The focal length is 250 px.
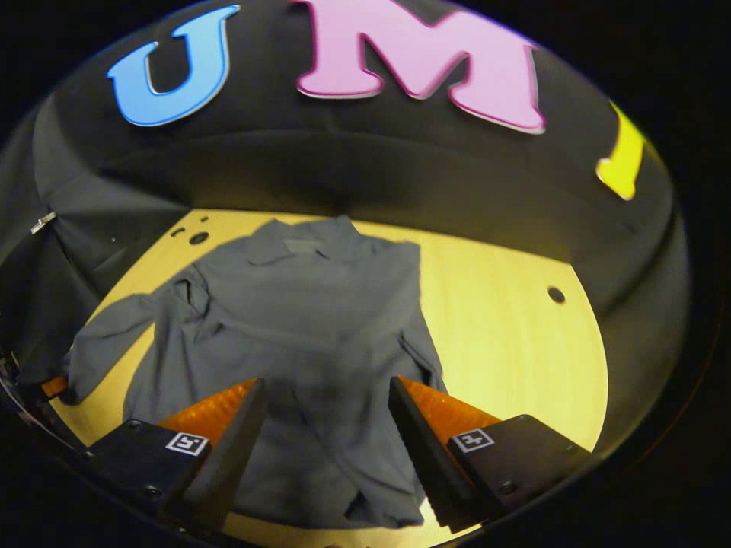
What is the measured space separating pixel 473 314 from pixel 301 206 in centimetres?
43.1

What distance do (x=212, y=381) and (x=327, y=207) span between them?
438 millimetres

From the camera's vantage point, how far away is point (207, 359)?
0.270 m

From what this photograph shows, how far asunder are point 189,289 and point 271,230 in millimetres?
217

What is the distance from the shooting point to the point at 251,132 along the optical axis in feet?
1.036

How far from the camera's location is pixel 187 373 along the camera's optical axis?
24.4cm

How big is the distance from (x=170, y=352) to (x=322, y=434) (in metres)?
0.256

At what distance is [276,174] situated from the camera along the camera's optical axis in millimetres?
420

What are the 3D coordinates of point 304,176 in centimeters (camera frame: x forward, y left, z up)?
(42.5, 11.1, 21.2)

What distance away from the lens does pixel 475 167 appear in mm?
354

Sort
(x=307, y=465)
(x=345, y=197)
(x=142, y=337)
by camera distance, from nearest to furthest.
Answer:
(x=307, y=465), (x=142, y=337), (x=345, y=197)

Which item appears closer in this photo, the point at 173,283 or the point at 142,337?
the point at 142,337

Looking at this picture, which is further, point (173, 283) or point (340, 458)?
point (173, 283)

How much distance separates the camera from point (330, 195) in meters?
0.475

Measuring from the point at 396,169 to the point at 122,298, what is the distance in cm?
60.6

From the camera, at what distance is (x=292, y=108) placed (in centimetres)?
27.8

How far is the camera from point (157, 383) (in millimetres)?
217

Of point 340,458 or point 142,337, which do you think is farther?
point 142,337

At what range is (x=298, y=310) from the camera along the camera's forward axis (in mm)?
351

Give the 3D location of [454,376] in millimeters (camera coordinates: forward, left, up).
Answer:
(304, -132, -160)

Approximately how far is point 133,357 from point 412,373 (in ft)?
1.460

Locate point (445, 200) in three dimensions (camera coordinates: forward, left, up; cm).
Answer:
(44.5, -16.1, 16.1)

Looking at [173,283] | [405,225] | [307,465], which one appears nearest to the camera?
[307,465]
